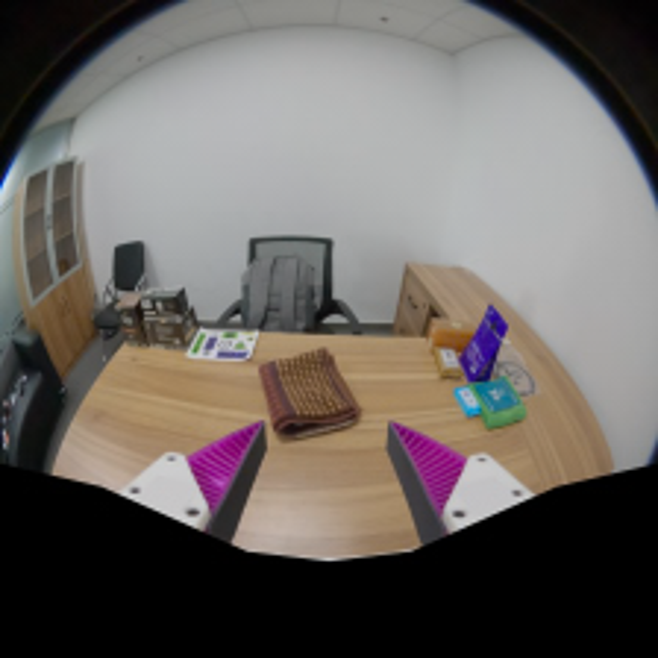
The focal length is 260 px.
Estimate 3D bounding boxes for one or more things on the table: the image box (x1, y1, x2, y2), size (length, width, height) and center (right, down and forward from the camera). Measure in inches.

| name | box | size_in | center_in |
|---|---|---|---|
| brown folded cloth | [258, 350, 361, 438] | [7.5, 6.8, 2.3] | [-1.8, 5.2, 20.7] |
| blue small box | [452, 385, 482, 417] | [3.2, 2.1, 0.9] | [13.0, 7.0, 21.0] |

